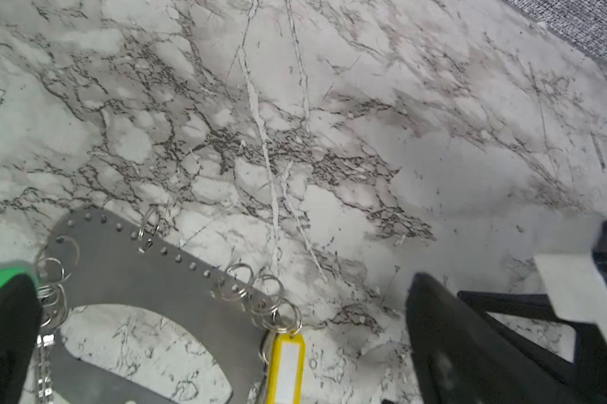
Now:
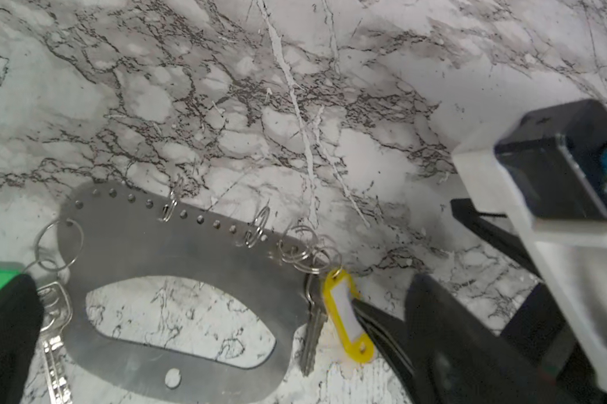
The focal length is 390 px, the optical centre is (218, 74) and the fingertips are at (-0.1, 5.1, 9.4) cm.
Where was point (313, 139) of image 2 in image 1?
[280, 191]
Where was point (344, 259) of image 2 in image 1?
[301, 311]
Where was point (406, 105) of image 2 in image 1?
[369, 168]
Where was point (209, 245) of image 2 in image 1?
[180, 282]
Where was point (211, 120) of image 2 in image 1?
[187, 165]
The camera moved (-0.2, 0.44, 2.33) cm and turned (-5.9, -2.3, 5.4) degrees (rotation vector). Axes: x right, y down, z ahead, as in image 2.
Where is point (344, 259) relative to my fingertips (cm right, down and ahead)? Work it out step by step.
Same point in image 1: (301, 311)
Lens distortion: small, but non-square pixels can throw off triangulation
Estimated depth ≈ 24.2 cm
Right of the camera ≈ 7.8 cm
Down from the camera ≈ 10.7 cm
Offset = (right, down, depth) − fingertips = (7.8, 10.7, 24.2) − (-0.1, 5.1, 9.4) = (7.9, 5.6, 14.8) cm
If I closed now, would that point be between the fingertips? no
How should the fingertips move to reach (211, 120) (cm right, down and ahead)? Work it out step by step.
Same point in image 1: (187, 165)
Lens distortion: small
Without the rotation = (187, 165) rotated by (5.9, 2.3, -5.4) degrees = (210, 125)
Parallax in y = 125 − 120 = 5 px, too small to triangulate
Estimated depth ≈ 24.4 cm
Right of the camera ≈ -0.4 cm
Down from the camera ≈ 2.7 cm
Offset = (right, down, depth) − fingertips = (-0.4, 2.7, 24.4) − (-0.1, 5.1, 9.4) = (-0.3, -2.4, 15.0) cm
If I closed now, would that point be between the fingertips? no
